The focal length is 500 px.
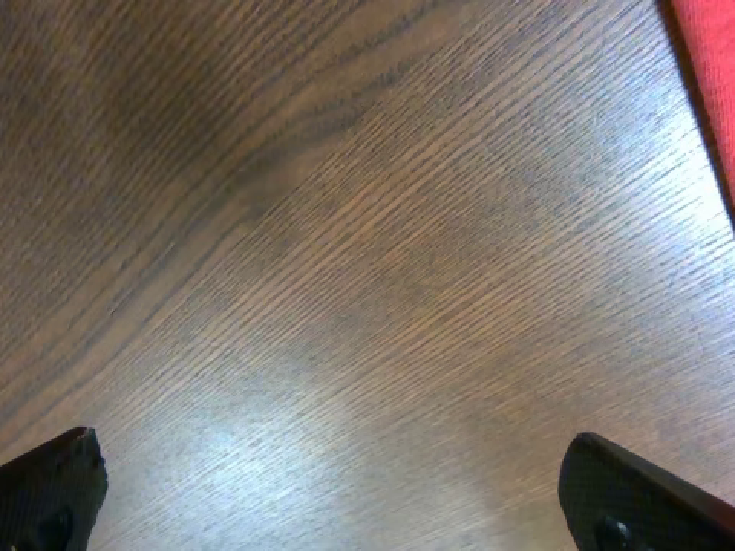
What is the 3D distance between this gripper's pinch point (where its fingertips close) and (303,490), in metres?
0.16

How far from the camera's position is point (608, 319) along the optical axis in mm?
182

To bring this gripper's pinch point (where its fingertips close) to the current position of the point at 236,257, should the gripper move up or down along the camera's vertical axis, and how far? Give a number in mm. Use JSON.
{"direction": "up", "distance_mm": 41}

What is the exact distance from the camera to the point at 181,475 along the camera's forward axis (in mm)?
231

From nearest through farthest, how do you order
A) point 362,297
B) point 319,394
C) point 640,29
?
point 640,29 → point 362,297 → point 319,394

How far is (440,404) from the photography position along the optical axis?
20.4 centimetres

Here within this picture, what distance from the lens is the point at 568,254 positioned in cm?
16.9

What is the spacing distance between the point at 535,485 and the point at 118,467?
0.640ft

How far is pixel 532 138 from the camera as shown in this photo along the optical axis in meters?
0.15

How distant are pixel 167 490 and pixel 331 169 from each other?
18.5cm

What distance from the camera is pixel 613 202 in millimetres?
159

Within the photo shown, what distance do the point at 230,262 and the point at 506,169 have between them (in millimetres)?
96

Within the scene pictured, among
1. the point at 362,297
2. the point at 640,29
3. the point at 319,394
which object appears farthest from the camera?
the point at 319,394

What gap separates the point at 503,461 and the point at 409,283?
0.10 meters

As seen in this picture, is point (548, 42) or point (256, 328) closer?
point (548, 42)

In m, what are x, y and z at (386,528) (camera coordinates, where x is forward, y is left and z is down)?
(0.249, -0.009, 0.127)

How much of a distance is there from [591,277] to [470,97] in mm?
76

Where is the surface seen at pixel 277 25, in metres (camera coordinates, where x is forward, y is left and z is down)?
(0.133, 0.025, -0.068)

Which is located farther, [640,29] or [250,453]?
[250,453]

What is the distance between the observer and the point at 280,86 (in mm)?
141

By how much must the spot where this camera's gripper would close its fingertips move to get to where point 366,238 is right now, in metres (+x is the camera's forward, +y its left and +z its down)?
(0.071, -0.006, -0.047)

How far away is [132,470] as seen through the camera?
231 millimetres

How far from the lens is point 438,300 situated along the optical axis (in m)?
0.18

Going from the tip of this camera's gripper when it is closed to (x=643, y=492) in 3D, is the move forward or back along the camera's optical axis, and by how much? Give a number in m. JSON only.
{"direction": "back", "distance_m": 0.020}

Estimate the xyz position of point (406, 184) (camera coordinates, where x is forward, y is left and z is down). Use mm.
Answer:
(156, -12, -28)

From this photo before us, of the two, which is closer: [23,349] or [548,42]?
[548,42]
